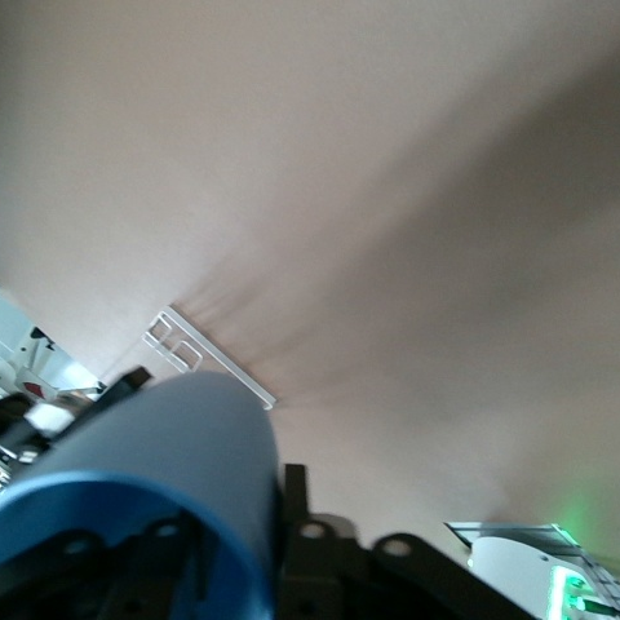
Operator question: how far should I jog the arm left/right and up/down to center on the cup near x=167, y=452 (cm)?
left: 1.9 cm, up: 2.9 cm
